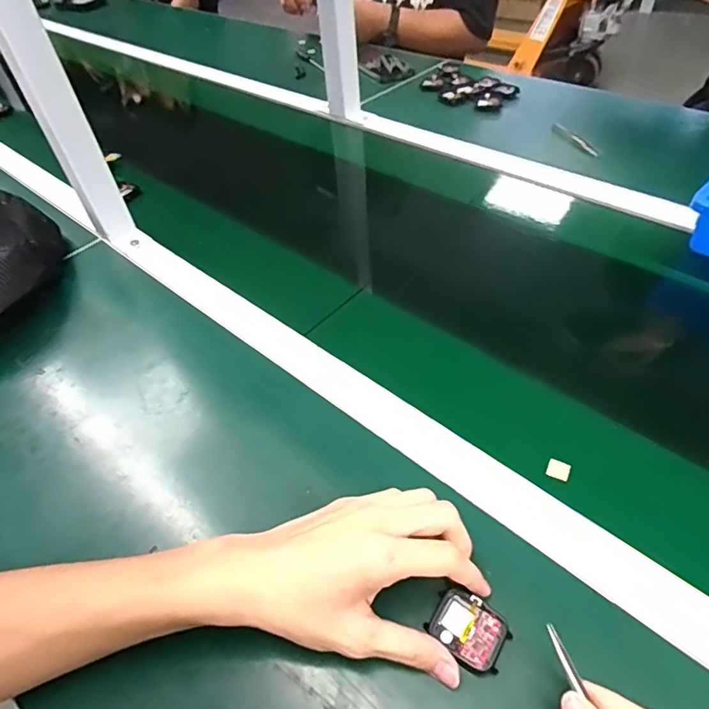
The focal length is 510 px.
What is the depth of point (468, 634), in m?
0.32
